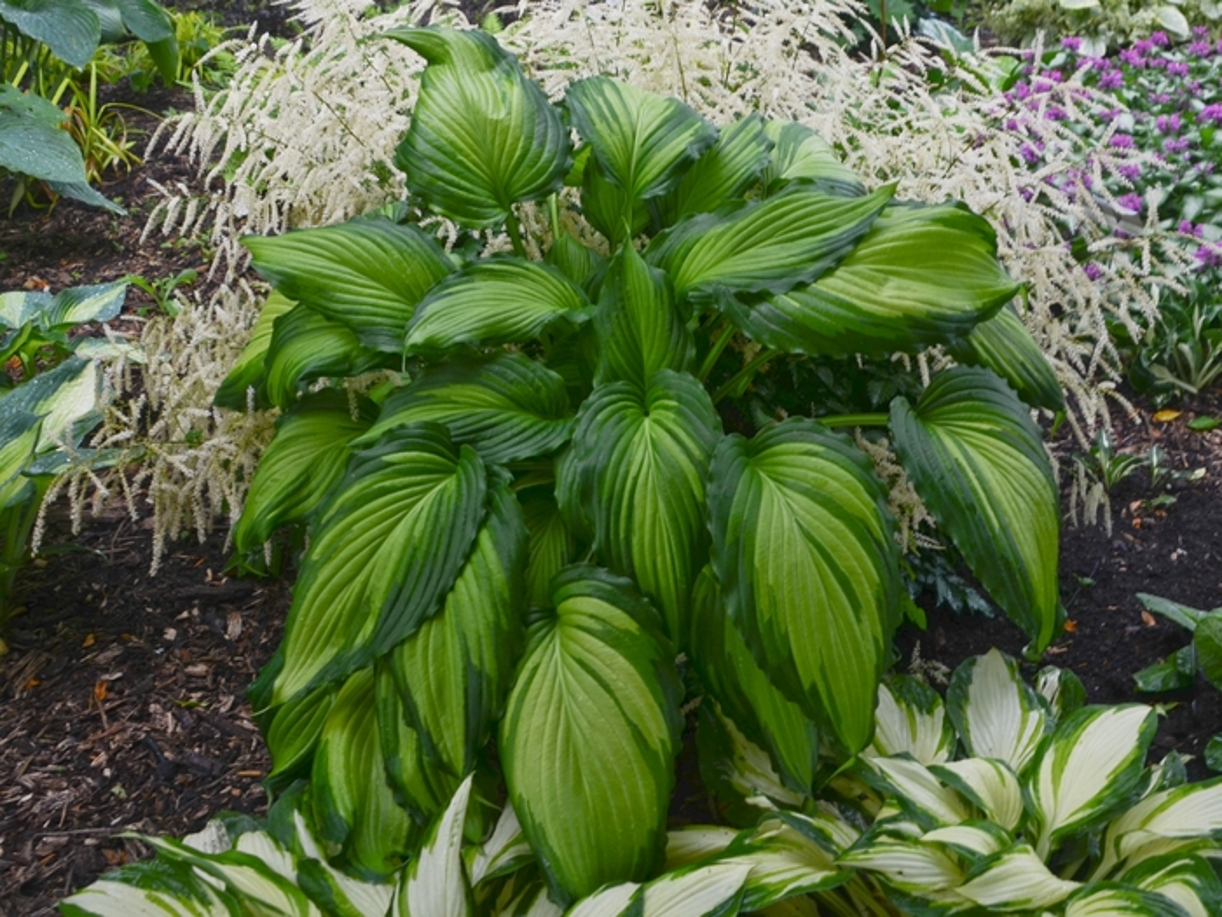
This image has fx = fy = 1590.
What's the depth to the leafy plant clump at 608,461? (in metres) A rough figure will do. About 1.36 m.
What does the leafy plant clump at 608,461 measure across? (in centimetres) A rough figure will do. Around 77 cm, I'd say.
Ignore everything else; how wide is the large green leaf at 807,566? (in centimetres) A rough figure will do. It's about 15 cm across.
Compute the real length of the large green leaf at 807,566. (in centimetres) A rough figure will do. 28 cm, roughly.
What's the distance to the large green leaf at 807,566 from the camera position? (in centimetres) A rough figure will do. 132 cm.
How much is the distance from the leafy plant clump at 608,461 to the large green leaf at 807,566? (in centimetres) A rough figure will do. approx 19 cm
